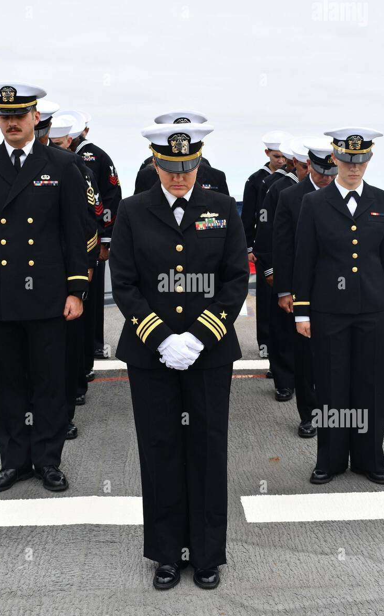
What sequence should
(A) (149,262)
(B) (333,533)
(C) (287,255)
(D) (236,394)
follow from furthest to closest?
(D) (236,394) > (C) (287,255) > (B) (333,533) > (A) (149,262)

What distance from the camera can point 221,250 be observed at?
3339 millimetres

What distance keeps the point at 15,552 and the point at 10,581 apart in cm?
29

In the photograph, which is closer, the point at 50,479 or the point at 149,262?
the point at 149,262

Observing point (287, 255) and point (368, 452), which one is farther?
point (287, 255)

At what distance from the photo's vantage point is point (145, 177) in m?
6.26

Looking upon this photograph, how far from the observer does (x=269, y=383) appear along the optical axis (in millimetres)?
6755

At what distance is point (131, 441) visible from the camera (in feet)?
17.5

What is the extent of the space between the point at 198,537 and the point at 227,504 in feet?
1.43

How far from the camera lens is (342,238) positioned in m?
4.41

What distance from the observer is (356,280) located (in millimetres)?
4382

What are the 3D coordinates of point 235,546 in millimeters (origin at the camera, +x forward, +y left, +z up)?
(3787, -210, -1145)

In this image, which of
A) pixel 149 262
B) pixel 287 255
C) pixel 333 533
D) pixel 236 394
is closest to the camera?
pixel 149 262

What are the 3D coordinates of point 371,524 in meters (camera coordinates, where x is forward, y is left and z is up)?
(4.01, -0.91, -1.10)

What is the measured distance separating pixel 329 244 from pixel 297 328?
1.78 feet

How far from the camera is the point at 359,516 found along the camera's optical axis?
13.4 feet

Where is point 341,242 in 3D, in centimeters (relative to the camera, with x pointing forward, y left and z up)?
(442, -84, 37)

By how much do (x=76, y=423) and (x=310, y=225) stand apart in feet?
7.70

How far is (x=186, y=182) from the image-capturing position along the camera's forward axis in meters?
3.27

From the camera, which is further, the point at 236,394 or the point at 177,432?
the point at 236,394

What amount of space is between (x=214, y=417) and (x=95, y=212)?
2750 mm

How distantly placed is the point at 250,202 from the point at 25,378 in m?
3.67

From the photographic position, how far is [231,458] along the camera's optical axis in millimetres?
5022
